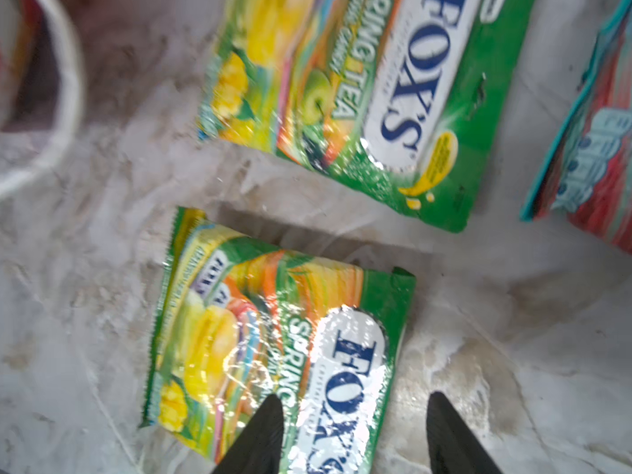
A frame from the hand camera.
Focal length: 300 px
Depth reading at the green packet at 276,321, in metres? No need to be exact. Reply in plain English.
The green packet at 276,321 has a depth from the camera of 0.15 m.
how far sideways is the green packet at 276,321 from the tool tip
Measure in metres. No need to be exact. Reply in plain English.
Measured left/right from the fingertips, the green packet at 276,321 sits 0.04 m left.
